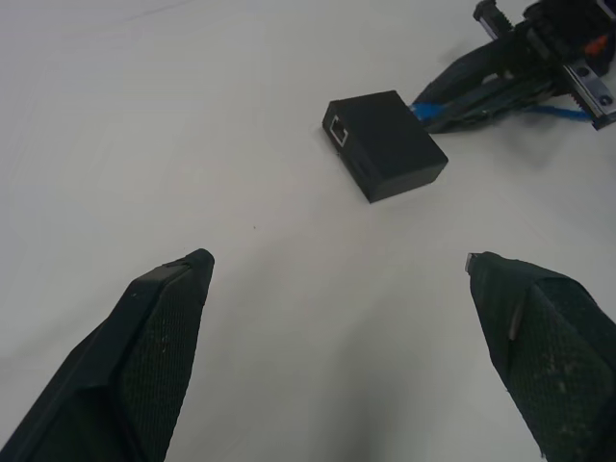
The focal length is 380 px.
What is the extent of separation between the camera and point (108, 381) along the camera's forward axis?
0.056 meters

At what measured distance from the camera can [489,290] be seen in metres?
0.089

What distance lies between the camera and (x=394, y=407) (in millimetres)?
141

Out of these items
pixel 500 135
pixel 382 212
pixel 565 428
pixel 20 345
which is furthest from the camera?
pixel 500 135

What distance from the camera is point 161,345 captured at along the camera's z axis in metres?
0.070

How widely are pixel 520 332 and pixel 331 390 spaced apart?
0.084 m

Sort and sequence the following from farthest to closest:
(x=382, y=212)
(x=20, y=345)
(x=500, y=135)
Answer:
1. (x=500, y=135)
2. (x=382, y=212)
3. (x=20, y=345)

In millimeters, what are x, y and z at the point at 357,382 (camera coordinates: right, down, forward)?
(19, 57, 145)

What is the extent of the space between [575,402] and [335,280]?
0.111 metres

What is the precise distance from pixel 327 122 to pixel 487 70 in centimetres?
9.8

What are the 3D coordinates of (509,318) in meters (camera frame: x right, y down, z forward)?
(0.042, 0.018, 0.079)

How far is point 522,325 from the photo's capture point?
75 mm

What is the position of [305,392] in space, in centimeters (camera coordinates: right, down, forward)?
(-0.1, 5.8, 13.8)

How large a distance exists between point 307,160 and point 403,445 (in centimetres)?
14.1

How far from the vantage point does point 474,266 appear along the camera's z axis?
9.8cm

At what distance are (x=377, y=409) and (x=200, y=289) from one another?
8.7cm

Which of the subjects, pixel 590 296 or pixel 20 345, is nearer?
pixel 590 296

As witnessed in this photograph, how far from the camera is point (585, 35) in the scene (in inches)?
7.76

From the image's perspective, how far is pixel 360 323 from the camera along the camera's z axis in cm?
15.6

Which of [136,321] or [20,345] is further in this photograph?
[20,345]

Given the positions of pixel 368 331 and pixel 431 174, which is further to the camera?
pixel 431 174

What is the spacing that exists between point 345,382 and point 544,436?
0.274 ft

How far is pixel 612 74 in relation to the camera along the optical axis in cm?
20.7
